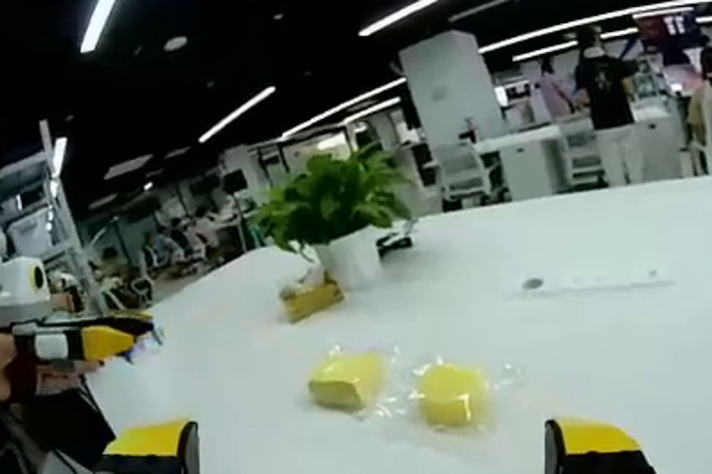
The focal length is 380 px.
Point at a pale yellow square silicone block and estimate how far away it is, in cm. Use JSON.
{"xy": [346, 383], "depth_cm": 45.8}
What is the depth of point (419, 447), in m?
0.36
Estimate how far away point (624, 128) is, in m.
2.22
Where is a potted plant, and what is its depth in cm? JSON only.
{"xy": [326, 207], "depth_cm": 77.9}
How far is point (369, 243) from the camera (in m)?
0.91
